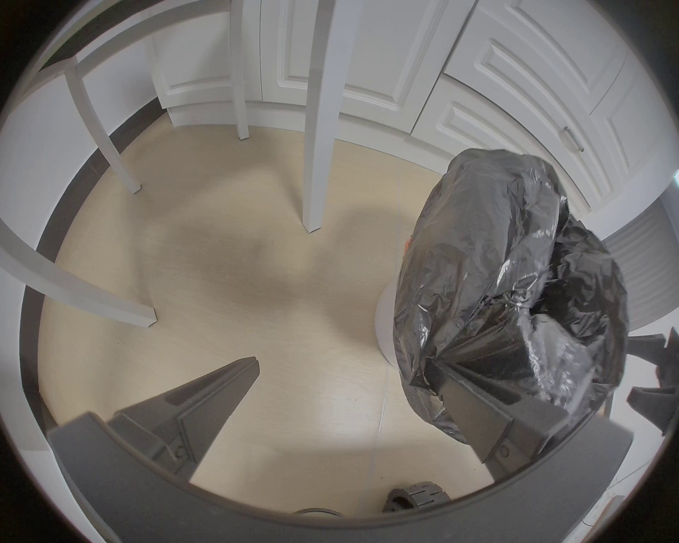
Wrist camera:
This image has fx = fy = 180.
Query: Give an estimate of the distance between the surface at <407, 112> and the surface at <291, 243>. Reply in plain English.
Result: It's about 41.8 centimetres.
Query: Compare the depth of the surface at <265, 366> and the surface at <407, 112>; which is closer to the camera? Reply in plain English.
Result: The surface at <265, 366>, by the look of it.
Query: What's the z-distance of the surface at <310, 209> from the camera? Reply in plain English.
Result: Roughly 26.7 centimetres.
